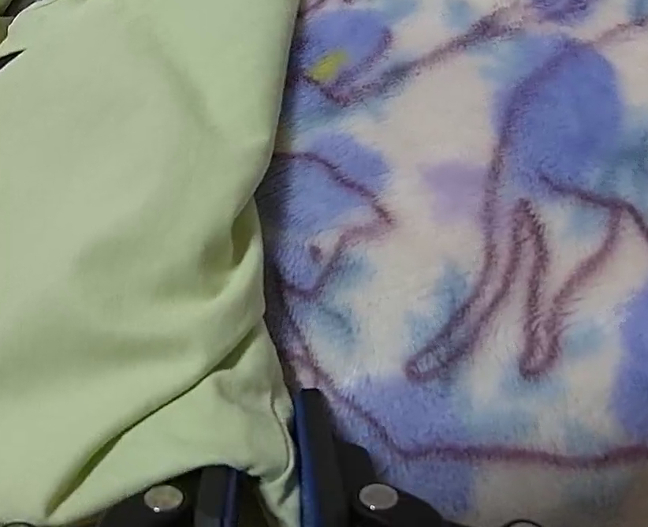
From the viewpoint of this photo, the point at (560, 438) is 88 millimeters away.
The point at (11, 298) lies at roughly 118 millimeters from the camera.
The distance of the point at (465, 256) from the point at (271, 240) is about 52 millimeters.
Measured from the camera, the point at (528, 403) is 93 millimeters away.
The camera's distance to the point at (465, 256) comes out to 109 millimeters.
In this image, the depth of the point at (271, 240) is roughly 131 millimeters.
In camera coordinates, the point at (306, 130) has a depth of 137 millimeters.
